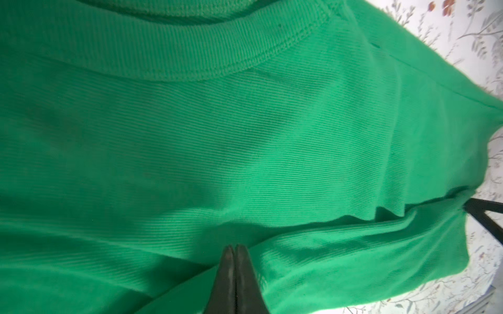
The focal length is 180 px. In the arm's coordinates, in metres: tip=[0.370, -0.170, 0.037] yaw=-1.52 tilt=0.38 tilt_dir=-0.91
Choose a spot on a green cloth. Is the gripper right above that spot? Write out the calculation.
Green cloth: at (276, 127)
Going straight down, the gripper lands at: (222, 224)
Gap right in the image ≈ 0.035 m
Gap up in the image ≈ 0.061 m
Image right, in the arm's axes = (cos(yaw), sin(yaw)) = (cos(-1.52), sin(-1.52)) = (0.051, -0.999)
Image up, in the arm's axes = (-sin(yaw), cos(yaw)) = (0.999, 0.051)
Move = gap right × image right + gap up × image up = 0.035 × (0.051, -0.999) + 0.061 × (0.999, 0.051) = (0.063, -0.032) m
Target = tip + move = (0.370, -0.170) + (0.063, -0.032) = (0.433, -0.202) m
Distance to move = √(0.063² + (-0.032)²) = 0.071 m
Lined up (within 0.02 m)? 0.071 ≥ 0.02, so no
